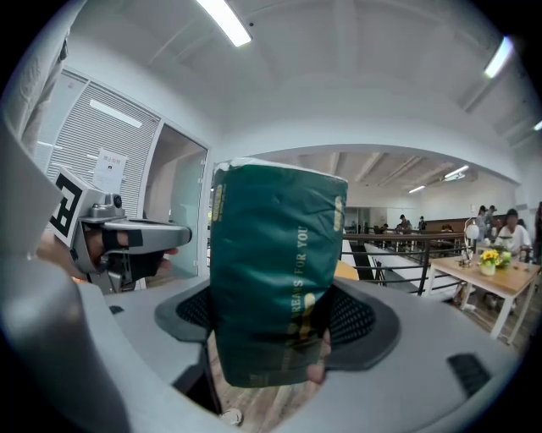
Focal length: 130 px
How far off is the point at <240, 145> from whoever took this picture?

Approx. 1.88 m

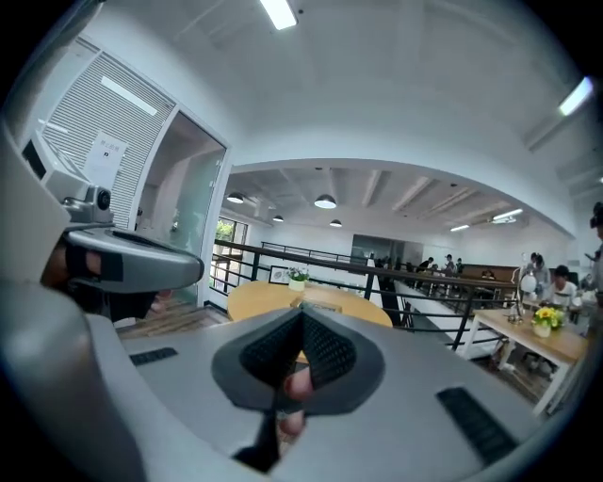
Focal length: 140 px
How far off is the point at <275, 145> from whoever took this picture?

Approx. 1.66 m

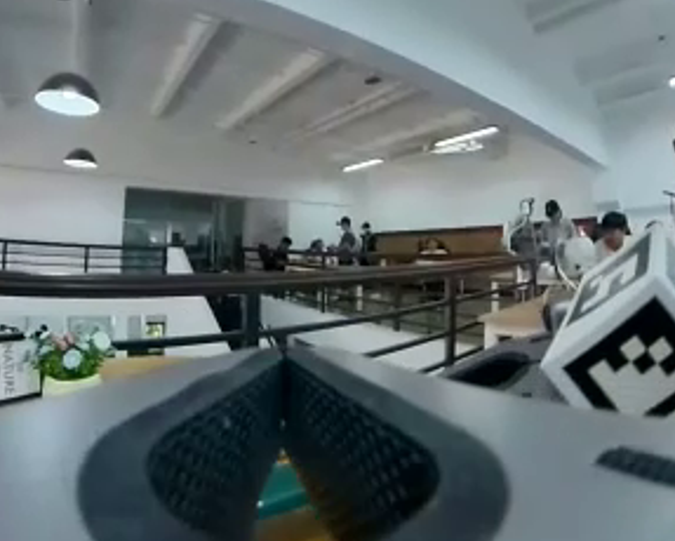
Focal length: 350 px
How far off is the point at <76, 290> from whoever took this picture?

Approx. 0.89 m

